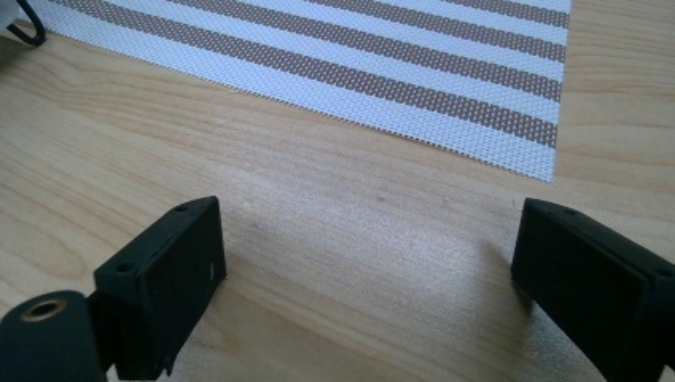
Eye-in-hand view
the surface at (126, 350) z-depth	6 cm.
foreground pick, the surface at (548, 231) vs the surface at (288, 182)	The surface at (548, 231).
the surface at (126, 350) / the surface at (618, 23) distance	21 cm.
viewer distance to the surface at (618, 23)	15 cm.
depth of the surface at (185, 59)	14 cm.
